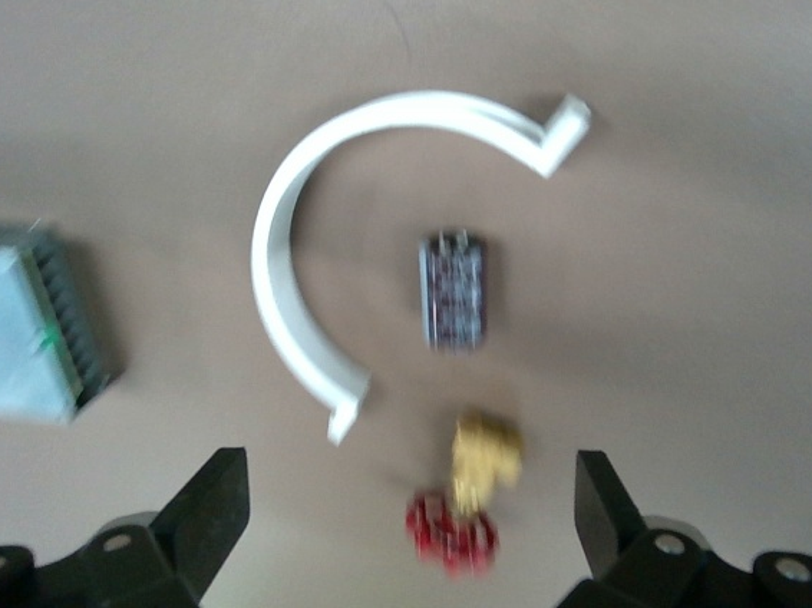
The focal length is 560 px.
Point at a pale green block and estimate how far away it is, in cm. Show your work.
Location: (26, 336)
Edge pixels: (49, 228), (49, 422)
Size in pixels = 422 - 228 = 194 px
Physical size ≈ 10.4 cm
Distance = focal length * physical size / size in pixels = 560 * 10.4 / 194 = 30.0 cm
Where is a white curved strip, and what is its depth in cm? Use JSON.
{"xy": [271, 266], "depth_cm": 25.8}
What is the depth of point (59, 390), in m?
0.288
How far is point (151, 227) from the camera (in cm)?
28.2
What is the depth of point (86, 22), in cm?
24.3
